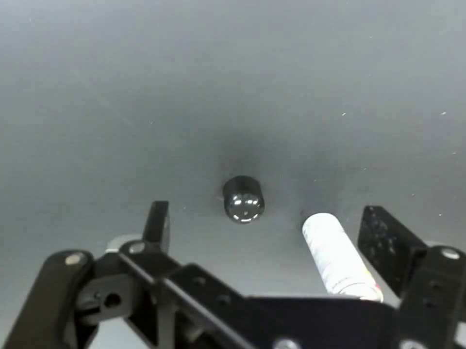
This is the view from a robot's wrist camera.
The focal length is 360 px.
Query: What does the lid measure across? Use millimetres.
Result: 52 millimeters
Query: Find the depth of the bottle. Use millimetres.
Result: 420 millimeters
Query: Report the depth value at the lid. Use millimetres.
Result: 448 millimeters
Query: Could you work out the distance between the lid at pixel (244,199) and the bottle at pixel (336,254)? Use millimetres.
Result: 124 millimeters
